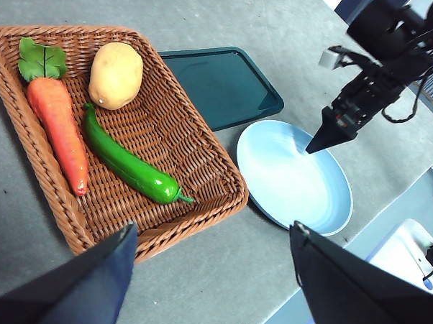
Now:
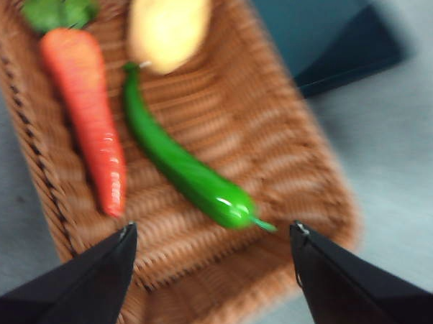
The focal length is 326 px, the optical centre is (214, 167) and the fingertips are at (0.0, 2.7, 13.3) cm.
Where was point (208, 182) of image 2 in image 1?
[147, 171]
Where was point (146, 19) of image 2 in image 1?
[102, 72]
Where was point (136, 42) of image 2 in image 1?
[95, 87]
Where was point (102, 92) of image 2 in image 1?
[72, 117]
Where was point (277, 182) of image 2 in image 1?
[193, 177]
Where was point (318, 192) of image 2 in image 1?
[220, 177]
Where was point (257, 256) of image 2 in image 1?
[181, 219]
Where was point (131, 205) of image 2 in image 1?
[92, 193]
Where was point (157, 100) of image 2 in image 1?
[109, 127]
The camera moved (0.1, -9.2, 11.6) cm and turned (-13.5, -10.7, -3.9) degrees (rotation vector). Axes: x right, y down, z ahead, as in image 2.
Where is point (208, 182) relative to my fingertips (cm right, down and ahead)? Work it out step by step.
In image 1: (147, 171)
Lens distortion: small
Without the rotation = (147, 171) rotated by (13.5, 10.7, 3.9) degrees = (211, 91)
Parallax in y = 91 − 182 = -91 px
Pixels from centre = 91 − 167 = -76 px
Depth = (focal length × move down − pixels from centre × move ahead) / parallax = (326 × (-9.2) − (-76) × 11.6) / (-91) = (-2999.2 − (-881.6)) / (-91) = -2117.6 / (-91) = 23.3 cm
Right of the camera = (x − centre x) × depth / focal length = (208 − 214) × 23.3 / 326 = -0.4 cm
Down from the camera = (y − centre y) × depth / focal length = (182 − 167) × 23.3 / 326 = 1.1 cm
Offset = (right, down, depth) − fingertips = (-0.4, 1.1, 23.3) − (0.0, 2.7, 13.3) = (-0.4, -1.6, 10.0) cm
Is that point where the fingertips would close? no
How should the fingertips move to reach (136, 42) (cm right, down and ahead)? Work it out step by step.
In image 1: (95, 87)
Lens distortion: small
Without the rotation = (95, 87) rotated by (13.5, 10.7, 3.9) degrees = (161, -1)
Parallax in y = -1 − 42 = -43 px
Pixels from centre = -1 − 167 = -168 px
Depth = (focal length × move down − pixels from centre × move ahead) / parallax = (326 × (-9.2) − (-168) × 11.6) / (-43) = (-2999.2 − (-1948.8)) / (-43) = -1050.4 / (-43) = 24.4 cm
Right of the camera = (x − centre x) × depth / focal length = (136 − 214) × 24.4 / 326 = -5.8 cm
Down from the camera = (y − centre y) × depth / focal length = (42 − 167) × 24.4 / 326 = -9.4 cm
Offset = (right, down, depth) − fingertips = (-5.8, -9.4, 24.4) − (0.0, 2.7, 13.3) = (-5.8, -12.1, 11.1) cm
Is that point where the fingertips would close? no
